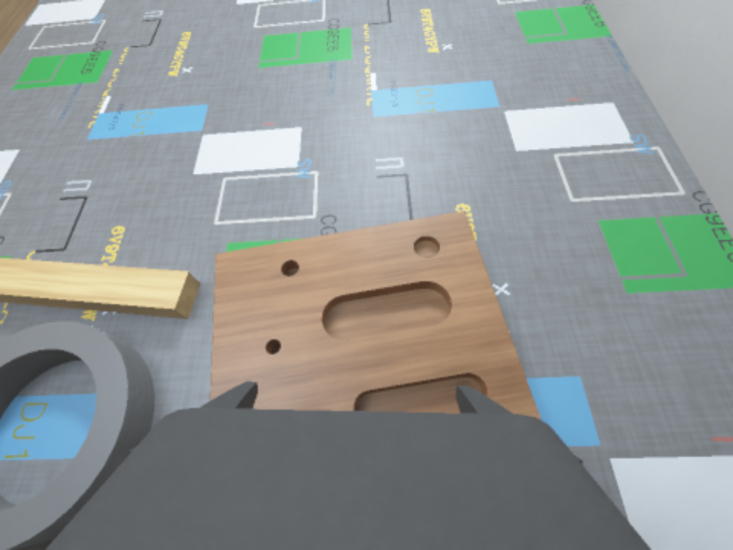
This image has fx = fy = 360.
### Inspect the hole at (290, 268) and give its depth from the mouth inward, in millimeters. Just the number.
11

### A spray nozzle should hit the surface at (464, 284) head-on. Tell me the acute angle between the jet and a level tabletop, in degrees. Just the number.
90

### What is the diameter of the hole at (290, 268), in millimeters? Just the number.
11

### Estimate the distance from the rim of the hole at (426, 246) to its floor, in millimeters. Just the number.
6

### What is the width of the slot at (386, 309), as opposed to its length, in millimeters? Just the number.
28

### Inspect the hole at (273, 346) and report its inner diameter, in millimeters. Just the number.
9

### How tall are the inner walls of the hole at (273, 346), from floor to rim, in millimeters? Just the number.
13

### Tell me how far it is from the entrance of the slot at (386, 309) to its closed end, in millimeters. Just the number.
10

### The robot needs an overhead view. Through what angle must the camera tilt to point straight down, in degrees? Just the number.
28

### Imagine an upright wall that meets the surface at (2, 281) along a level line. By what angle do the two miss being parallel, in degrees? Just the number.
90

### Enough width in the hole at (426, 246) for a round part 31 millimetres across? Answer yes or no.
No

